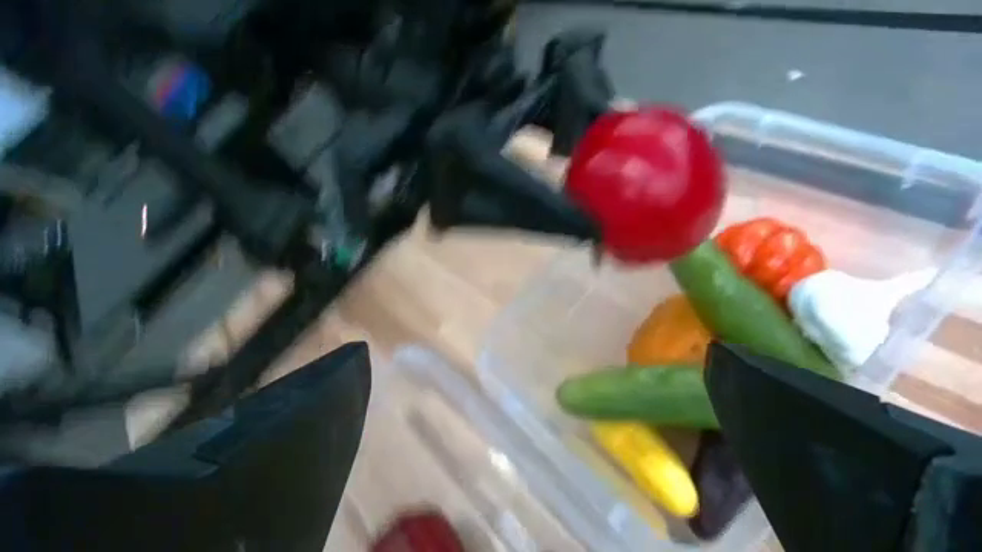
Would it be a mistake to say the orange pepper @ (769, 247) is farther from the camera than the red tomato @ (646, 178)?
Answer: no
If a grayscale depth render shows close things white and distant things black, which would be whiter, the red tomato @ (646, 178) or the orange pepper @ (769, 247)?
Answer: the red tomato
